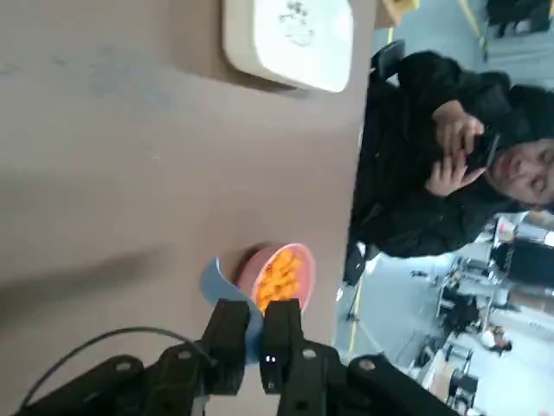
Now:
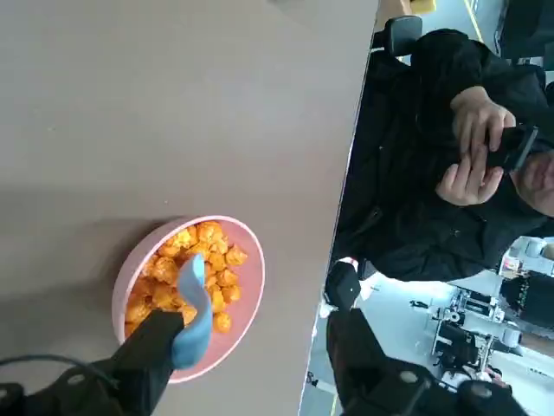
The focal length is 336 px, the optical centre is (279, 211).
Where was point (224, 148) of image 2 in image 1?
[282, 195]
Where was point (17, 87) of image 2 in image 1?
[197, 195]
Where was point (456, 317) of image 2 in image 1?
[452, 283]
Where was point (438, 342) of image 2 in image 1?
[441, 306]
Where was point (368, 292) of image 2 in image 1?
[373, 266]
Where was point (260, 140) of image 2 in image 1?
[301, 184]
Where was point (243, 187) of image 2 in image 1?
[293, 216]
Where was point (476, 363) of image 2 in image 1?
[478, 323]
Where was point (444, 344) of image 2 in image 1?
[447, 307]
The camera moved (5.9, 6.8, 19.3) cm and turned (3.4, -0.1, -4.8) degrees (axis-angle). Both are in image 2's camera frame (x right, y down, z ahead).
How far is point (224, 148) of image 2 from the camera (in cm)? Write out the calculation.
Same point in image 1: (282, 195)
Lens distortion: small
Corrected for the turn = (282, 195) rotated by (-3.4, 0.1, 4.8) degrees = (283, 215)
Parallax in y = 215 - 148 = 67 px
Pixels from centre = 215 - 211 = 4 px
Depth = (focal length · move down - pixels from centre · move ahead) / parallax = (336 · 6.8 - 4 · 19.3) / 67 = (2284.8 - 77.2) / 67 = 2207.6 / 67 = 32.9 cm
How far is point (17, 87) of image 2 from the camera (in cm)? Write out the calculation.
Same point in image 1: (197, 195)
Lens distortion: small
Corrected for the turn = (197, 195) rotated by (-3.4, 0.1, 4.8) degrees = (199, 208)
Parallax in x = 199 - 17 = 182 px
Pixels from centre = 199 - 279 = -80 px
Depth = (focal length · move right - pixels from centre · move ahead) / parallax = (336 · 5.9 - (-80) · 19.3) / 182 = (1982.4 - (-1544)) / 182 = 3526.4 / 182 = 19.4 cm
